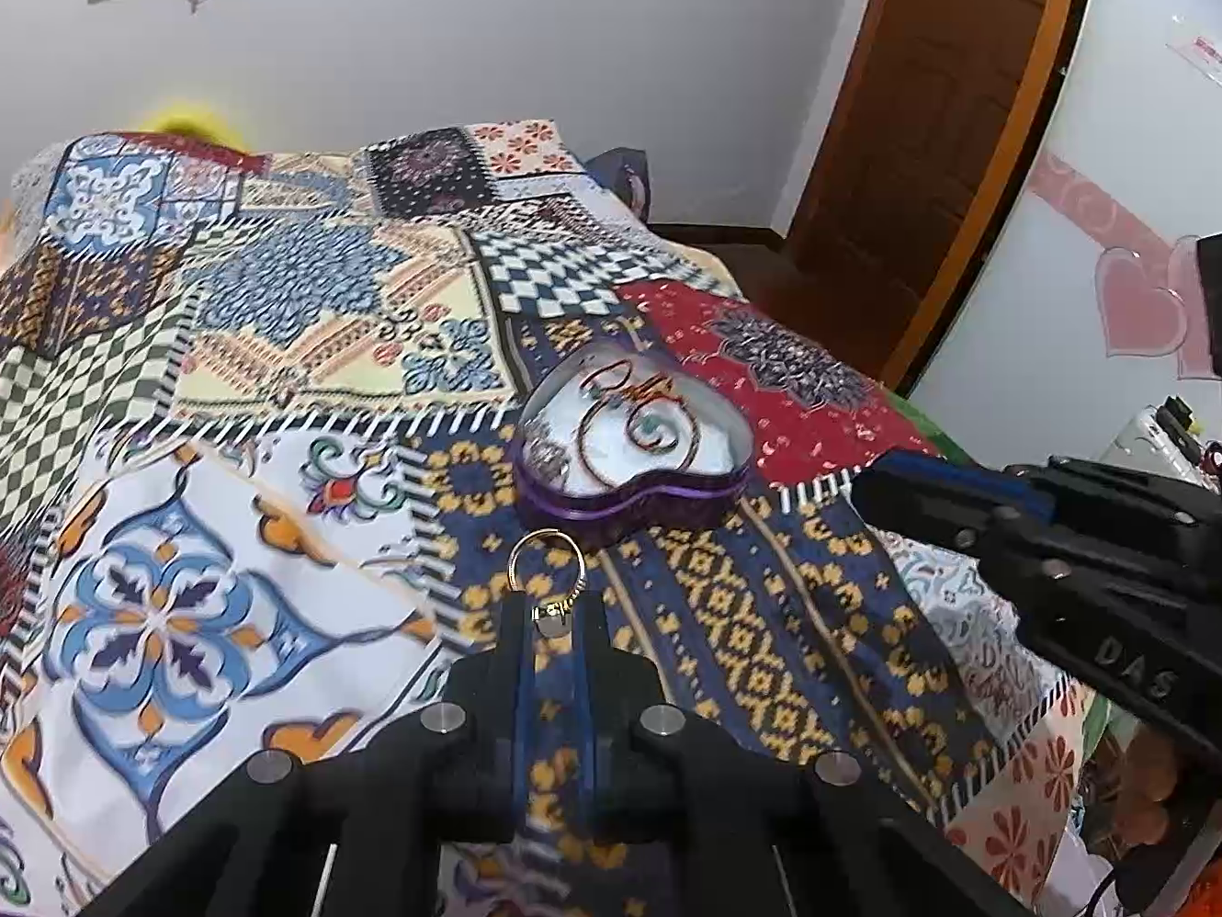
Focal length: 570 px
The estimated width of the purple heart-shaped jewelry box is 4 inches.
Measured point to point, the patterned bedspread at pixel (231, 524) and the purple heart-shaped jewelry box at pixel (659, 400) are 7 inches apart.
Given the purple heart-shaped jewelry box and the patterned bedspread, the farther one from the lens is the purple heart-shaped jewelry box.
